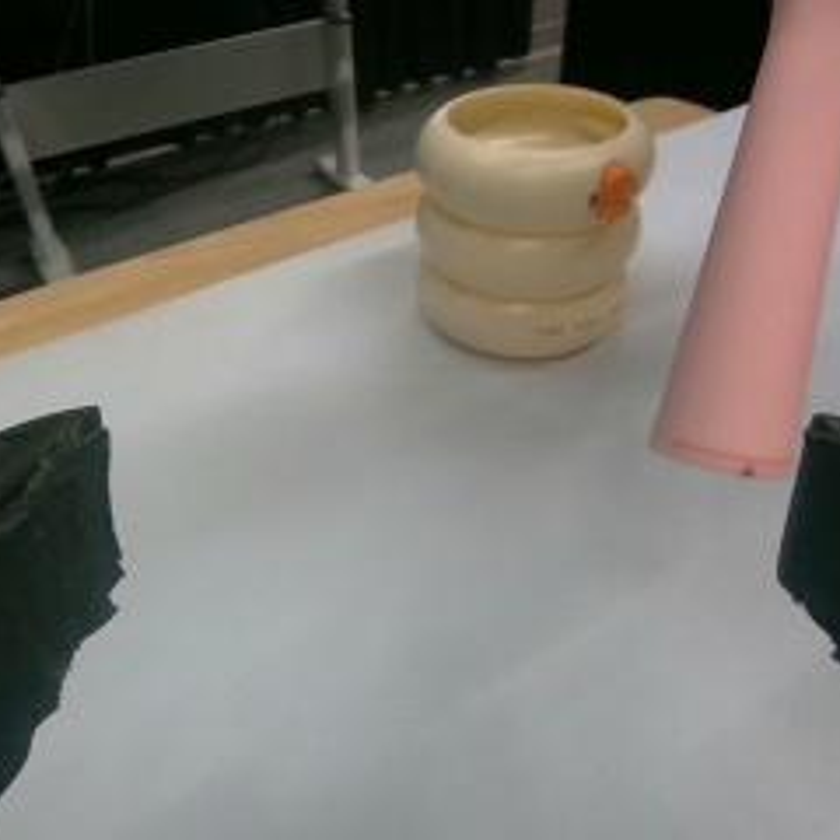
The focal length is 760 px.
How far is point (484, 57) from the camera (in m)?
2.489
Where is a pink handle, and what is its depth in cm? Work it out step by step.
Position in the image: (740, 365)
Edges: (719, 216), (832, 241)
Apparent span = sqrt((832 - 719)^2 + (241 - 216)^2) = 116 px
True span ≈ 2.4 cm
Distance = focal length * true span / apparent span = 760 * 2.4 / 116 = 15.7 cm
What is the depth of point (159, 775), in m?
0.219
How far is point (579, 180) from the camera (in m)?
0.296
